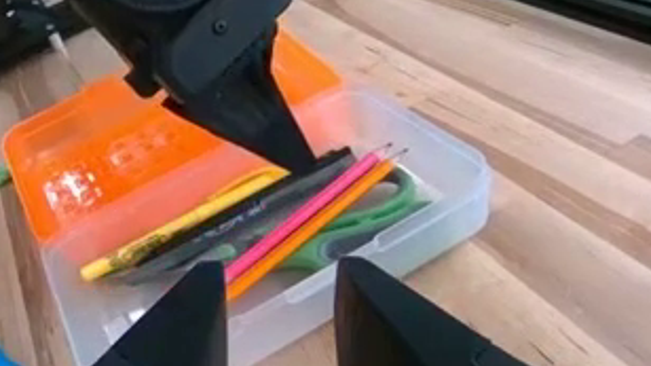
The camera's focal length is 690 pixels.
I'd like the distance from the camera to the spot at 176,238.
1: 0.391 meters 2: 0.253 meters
1: 0.391 meters

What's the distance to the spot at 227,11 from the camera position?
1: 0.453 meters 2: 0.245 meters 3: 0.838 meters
2: 0.245 meters

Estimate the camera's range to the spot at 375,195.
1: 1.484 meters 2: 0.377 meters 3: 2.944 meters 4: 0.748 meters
2: 0.377 meters

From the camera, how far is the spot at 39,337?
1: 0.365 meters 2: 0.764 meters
1: 0.365 meters

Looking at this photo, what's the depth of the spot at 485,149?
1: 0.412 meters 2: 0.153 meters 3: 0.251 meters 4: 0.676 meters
1: 0.412 meters

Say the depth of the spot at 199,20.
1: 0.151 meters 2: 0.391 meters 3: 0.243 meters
3: 0.243 meters

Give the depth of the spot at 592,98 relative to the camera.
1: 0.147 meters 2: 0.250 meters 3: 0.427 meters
3: 0.427 meters

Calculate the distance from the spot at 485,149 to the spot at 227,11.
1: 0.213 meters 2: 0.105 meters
1: 0.213 meters

